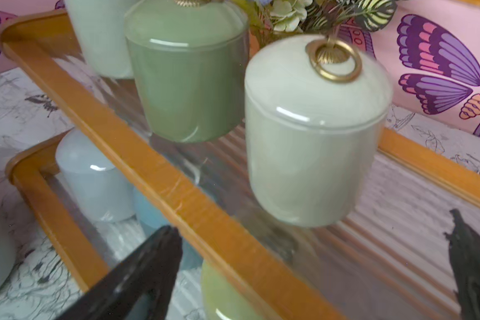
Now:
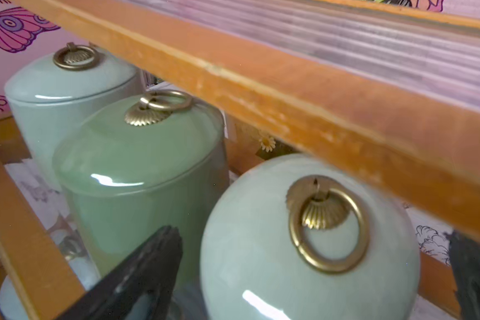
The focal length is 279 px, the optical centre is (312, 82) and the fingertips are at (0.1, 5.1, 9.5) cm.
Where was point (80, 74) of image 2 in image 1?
out of view
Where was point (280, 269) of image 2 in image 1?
[304, 79]
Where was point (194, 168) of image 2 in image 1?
[228, 42]
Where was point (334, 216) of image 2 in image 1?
[339, 58]
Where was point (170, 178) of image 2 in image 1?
[214, 44]
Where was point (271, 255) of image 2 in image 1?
[296, 75]
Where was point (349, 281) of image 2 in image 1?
[347, 87]
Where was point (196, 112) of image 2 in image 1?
[225, 6]
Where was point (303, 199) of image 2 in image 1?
[318, 46]
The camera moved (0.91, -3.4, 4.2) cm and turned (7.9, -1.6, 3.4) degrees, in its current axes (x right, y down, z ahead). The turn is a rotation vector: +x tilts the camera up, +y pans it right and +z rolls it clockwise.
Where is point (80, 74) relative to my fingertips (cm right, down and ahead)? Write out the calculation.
In image 1: out of view, so can't triangulate
Depth by eye ≈ 17.9 cm
Right of the camera = (x - centre x) × depth / focal length = (80 - 312) × 17.9 / 279 = -14.9 cm
Down from the camera = (y - centre y) × depth / focal length = (74 - 82) × 17.9 / 279 = -0.5 cm
Offset = (right, down, depth) - fingertips = (-14.9, -0.5, 17.9) - (0.1, 5.1, 9.5) = (-15.0, -5.6, 8.4) cm
Between the fingers? no
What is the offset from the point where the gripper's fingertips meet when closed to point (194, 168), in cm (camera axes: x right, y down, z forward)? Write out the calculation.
In image 1: (228, 42)
Lens distortion: small, but non-square pixels can throw off triangulation
Depth by eye ≈ 13.0 cm
Right of the camera ≈ -5.5 cm
Down from the camera ≈ 3.7 cm
Offset = (right, down, depth) - fingertips = (-5.5, 3.7, 13.0) - (0.1, 5.1, 9.5) = (-5.6, -1.4, 3.5) cm
Between the fingers? no
